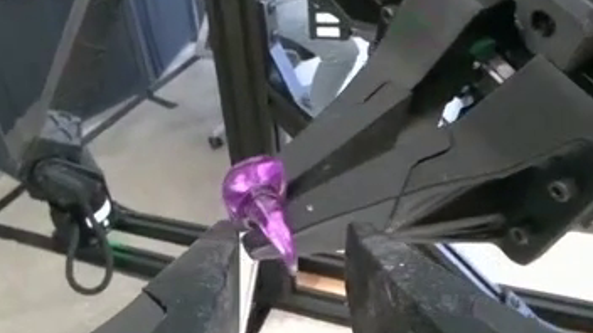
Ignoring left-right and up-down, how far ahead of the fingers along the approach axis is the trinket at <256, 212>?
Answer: 0.013 m
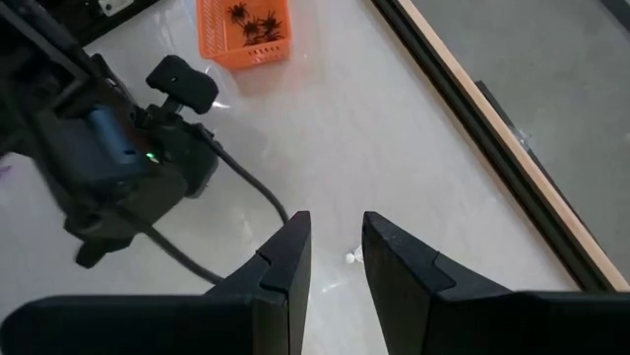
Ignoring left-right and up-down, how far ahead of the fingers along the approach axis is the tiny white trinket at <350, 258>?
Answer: 0.213 m
